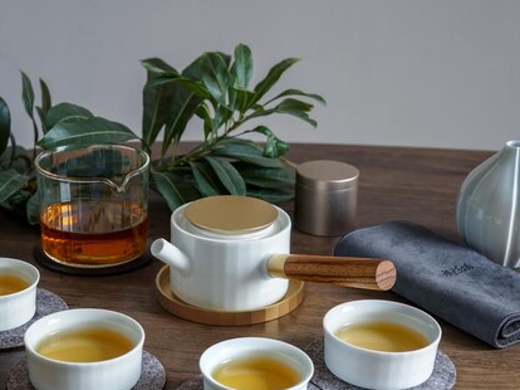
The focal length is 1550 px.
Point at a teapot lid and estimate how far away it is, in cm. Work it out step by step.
Position in the image: (231, 214)
Edge pixels: (185, 213), (276, 215)
Size in pixels = √((276 - 185)² + (215 - 213)²) = 91 px
Actual size ≈ 6.8 cm
Depth = focal length · actual size / size in pixels = 1550 · 6.8 / 91 = 115.8 cm
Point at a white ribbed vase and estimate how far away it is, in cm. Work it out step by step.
Position in the image: (510, 208)
Edge pixels: (506, 266), (514, 141)
Size in pixels = √((514 - 506)² + (266 - 141)²) = 125 px
Actual size ≈ 9.8 cm
Depth = focal length · actual size / size in pixels = 1550 · 9.8 / 125 = 121.5 cm
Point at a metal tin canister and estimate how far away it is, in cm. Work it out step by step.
Position in the image: (325, 198)
Edge pixels: (322, 234), (329, 160)
Size in pixels = √((329 - 322)² + (234 - 160)²) = 74 px
Actual size ≈ 6.2 cm
Depth = focal length · actual size / size in pixels = 1550 · 6.2 / 74 = 129.9 cm
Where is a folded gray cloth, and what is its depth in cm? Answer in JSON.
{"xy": [461, 284], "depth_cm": 115.5}
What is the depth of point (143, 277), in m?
1.216
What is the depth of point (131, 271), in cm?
122.5
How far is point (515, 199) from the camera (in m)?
1.215
